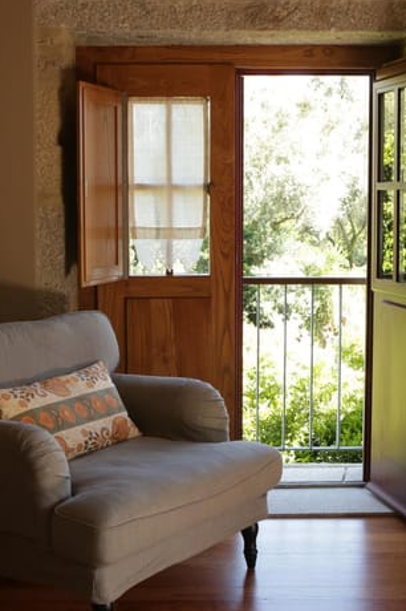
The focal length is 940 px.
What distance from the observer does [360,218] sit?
5863 millimetres

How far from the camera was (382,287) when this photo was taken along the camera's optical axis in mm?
4269

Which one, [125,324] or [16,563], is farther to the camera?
[125,324]

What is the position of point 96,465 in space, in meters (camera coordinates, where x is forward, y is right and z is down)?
(3.17, -0.36, 0.53)

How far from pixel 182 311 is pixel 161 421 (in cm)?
89

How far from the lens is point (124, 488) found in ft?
9.51

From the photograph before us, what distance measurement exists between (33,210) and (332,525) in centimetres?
183

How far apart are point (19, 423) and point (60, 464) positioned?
0.23 meters

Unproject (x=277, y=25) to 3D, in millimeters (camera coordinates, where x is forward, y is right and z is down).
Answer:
(3971, 318, -1184)

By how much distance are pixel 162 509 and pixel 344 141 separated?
11.3 ft

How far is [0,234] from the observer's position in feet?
13.1

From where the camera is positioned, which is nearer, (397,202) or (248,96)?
(397,202)

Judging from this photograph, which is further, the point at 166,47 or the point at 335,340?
the point at 335,340

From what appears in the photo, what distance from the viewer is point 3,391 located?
3248 millimetres

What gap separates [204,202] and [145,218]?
0.29 metres

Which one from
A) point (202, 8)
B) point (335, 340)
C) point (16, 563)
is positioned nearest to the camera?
point (16, 563)

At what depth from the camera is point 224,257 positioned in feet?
14.4

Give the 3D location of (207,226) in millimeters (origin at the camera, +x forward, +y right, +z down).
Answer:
(4358, 21, -365)

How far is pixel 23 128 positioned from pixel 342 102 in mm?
2496

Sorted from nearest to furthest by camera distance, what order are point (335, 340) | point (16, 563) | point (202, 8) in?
point (16, 563), point (202, 8), point (335, 340)

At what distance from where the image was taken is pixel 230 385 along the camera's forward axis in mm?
4450

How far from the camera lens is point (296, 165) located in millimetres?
5795

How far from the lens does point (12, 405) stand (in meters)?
3.20
